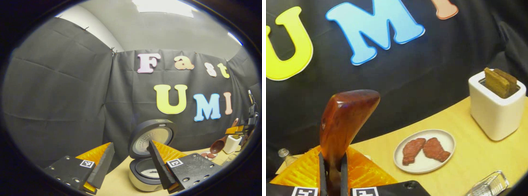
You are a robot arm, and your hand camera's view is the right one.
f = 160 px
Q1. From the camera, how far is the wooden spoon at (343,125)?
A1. ~0.086 m.

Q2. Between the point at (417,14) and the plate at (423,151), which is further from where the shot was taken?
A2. The point at (417,14).

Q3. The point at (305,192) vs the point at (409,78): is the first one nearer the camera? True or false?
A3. True.

